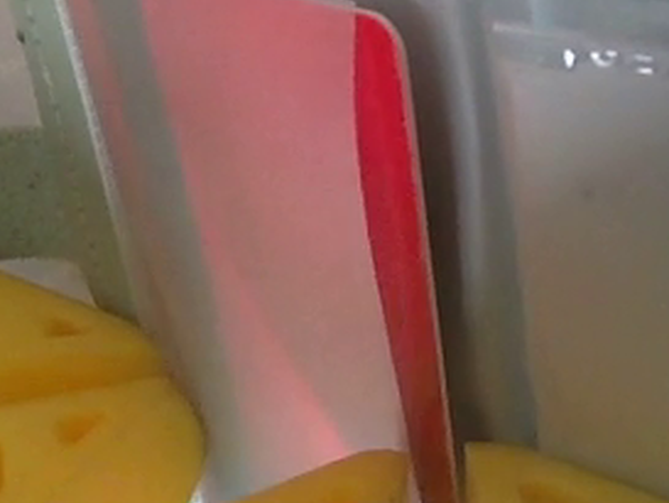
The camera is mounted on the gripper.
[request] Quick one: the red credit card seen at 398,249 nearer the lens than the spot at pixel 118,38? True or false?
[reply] true
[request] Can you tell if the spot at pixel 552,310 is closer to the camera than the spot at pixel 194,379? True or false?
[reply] true
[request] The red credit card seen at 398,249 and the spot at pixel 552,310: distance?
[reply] 0.014 m
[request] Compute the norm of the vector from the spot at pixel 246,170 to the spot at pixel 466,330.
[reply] 0.029 m
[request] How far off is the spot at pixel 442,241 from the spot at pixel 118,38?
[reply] 0.046 m
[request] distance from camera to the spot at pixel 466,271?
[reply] 0.085 m
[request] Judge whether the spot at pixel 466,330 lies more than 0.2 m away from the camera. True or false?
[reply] false
